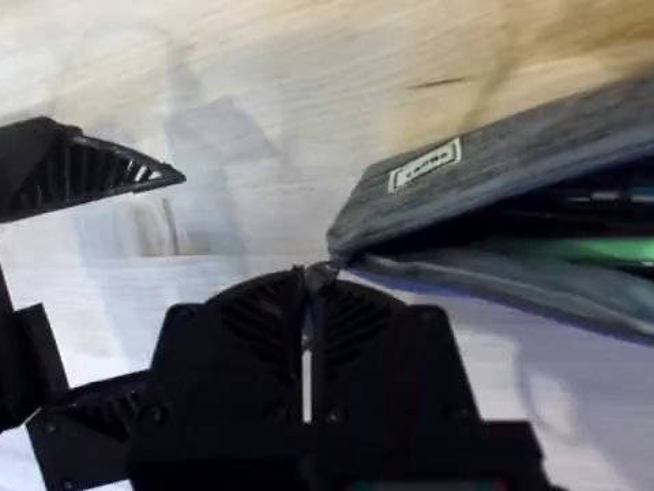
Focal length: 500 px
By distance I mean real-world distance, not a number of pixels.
Question: what is distance between point (429, 266) and point (87, 183)
Answer: Around 0.163 m.

Question: what is distance between point (102, 404) and point (631, 363)
Answer: Around 0.267 m.

Question: what is distance between point (161, 109) and point (106, 122)
Answer: Around 0.059 m.

